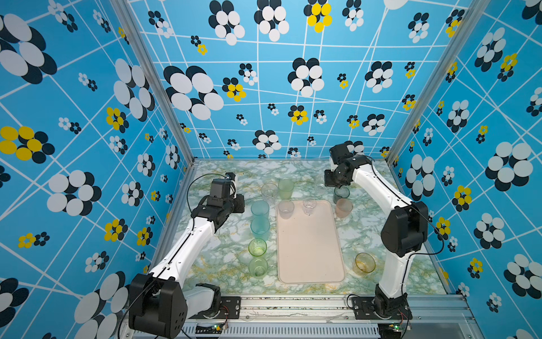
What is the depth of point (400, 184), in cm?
116.6
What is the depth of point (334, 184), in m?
0.834
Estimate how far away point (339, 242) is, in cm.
90.3
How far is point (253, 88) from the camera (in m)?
0.944
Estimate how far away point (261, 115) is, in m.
1.057
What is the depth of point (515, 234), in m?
0.610
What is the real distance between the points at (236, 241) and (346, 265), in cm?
47.5
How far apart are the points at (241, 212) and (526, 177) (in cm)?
85.1
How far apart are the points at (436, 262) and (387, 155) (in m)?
0.603
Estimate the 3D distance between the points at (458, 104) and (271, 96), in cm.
74.7
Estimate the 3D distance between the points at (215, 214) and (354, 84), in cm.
81.5
